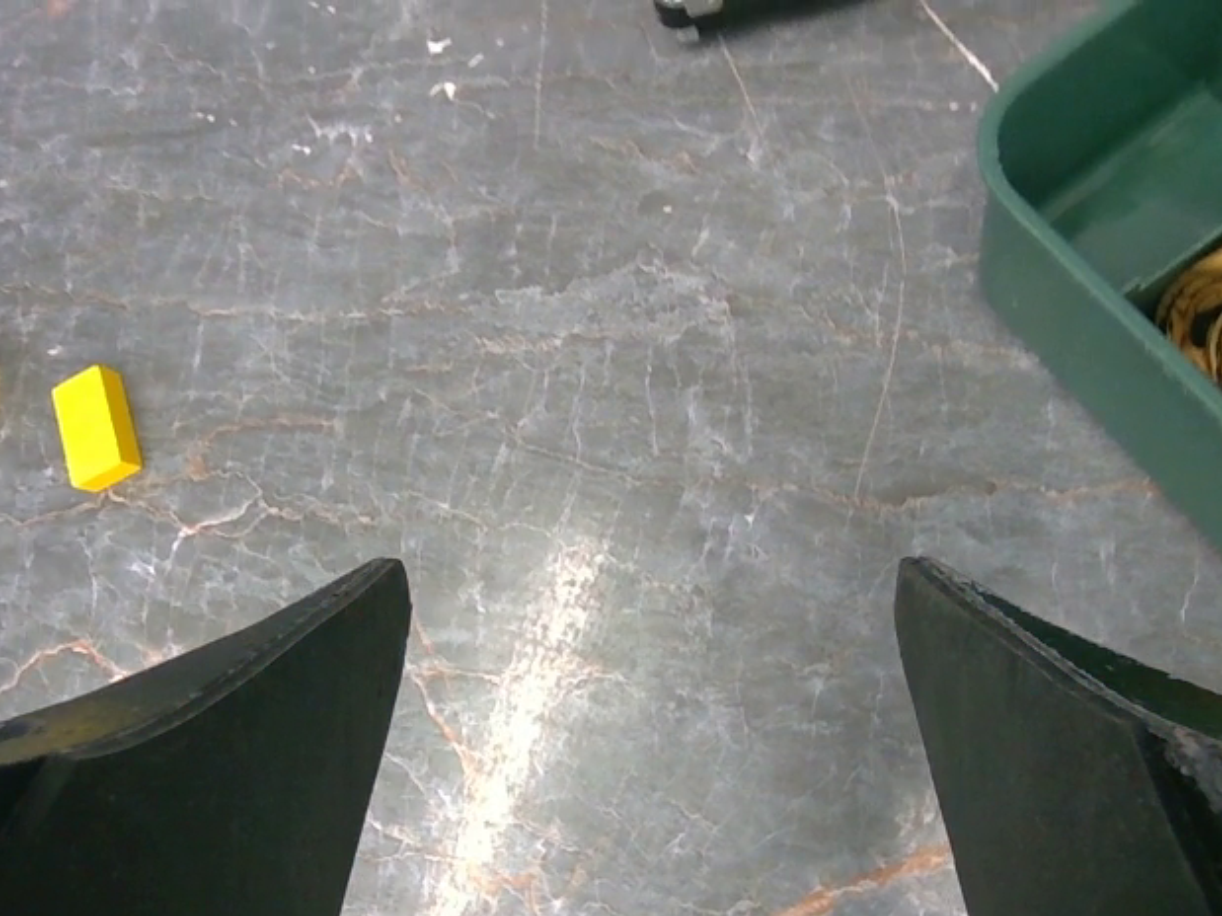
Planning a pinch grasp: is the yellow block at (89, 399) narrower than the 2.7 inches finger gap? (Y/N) Y
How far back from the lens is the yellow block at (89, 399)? 14.5 inches
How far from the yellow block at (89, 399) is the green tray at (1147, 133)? 17.1 inches
